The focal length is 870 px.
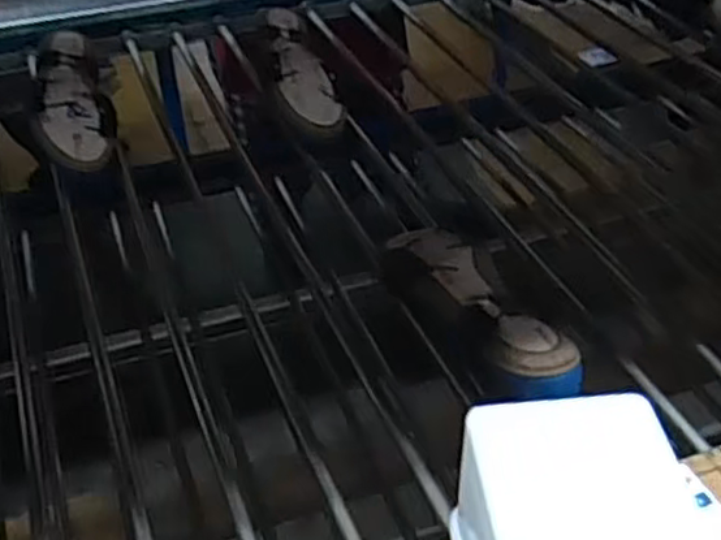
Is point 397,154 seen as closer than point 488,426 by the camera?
No

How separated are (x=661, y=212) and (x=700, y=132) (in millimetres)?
152

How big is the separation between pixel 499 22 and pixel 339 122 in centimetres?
45.2

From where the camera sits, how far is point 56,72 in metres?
0.976

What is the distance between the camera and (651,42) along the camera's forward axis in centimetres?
125.2

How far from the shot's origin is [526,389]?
60.6cm

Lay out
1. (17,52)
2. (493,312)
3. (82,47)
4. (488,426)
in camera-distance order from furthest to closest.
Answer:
(17,52), (82,47), (493,312), (488,426)

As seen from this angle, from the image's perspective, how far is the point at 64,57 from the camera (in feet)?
3.436

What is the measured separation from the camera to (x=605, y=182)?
1002 millimetres

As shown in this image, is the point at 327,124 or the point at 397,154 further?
the point at 397,154

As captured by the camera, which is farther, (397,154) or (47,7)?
(47,7)

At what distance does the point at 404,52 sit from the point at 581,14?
0.293m

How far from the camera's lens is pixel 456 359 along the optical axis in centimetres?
67.1

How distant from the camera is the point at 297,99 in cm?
99.7

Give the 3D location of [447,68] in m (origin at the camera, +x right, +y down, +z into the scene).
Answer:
(0.115, -0.267, 1.164)

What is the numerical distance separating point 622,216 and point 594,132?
13.2 centimetres

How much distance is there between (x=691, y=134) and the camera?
1.041 m

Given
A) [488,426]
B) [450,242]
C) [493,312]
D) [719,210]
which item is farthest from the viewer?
[719,210]

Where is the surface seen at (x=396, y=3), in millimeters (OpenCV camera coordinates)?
(54, -399, 1320)

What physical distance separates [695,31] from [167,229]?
80.3cm

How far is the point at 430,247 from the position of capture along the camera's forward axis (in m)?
0.723

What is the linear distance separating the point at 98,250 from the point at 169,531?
1.402 feet

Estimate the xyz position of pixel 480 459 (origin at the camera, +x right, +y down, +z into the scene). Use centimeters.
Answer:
(6.0, 9.4, 43.2)
